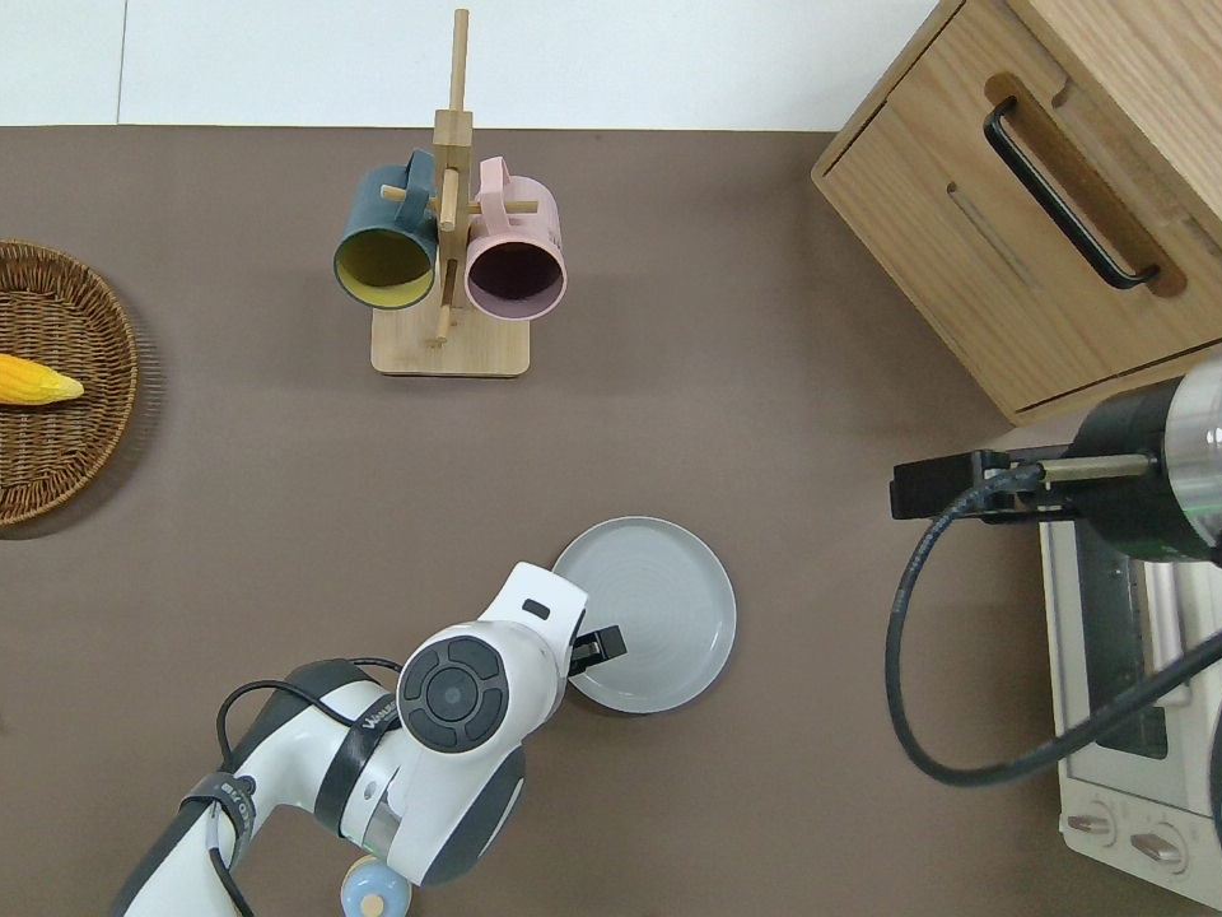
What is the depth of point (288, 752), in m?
0.576
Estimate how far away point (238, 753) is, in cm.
55.9
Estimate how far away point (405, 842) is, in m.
0.560
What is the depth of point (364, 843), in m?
0.578
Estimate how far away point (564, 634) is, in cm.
67.1
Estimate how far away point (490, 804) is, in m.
0.565
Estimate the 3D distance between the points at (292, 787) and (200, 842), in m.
0.097
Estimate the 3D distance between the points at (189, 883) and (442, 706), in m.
0.165
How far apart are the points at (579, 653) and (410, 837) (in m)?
0.253
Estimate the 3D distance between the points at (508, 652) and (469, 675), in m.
0.033
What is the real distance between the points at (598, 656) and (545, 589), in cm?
11.1
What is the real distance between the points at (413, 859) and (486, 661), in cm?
13.9
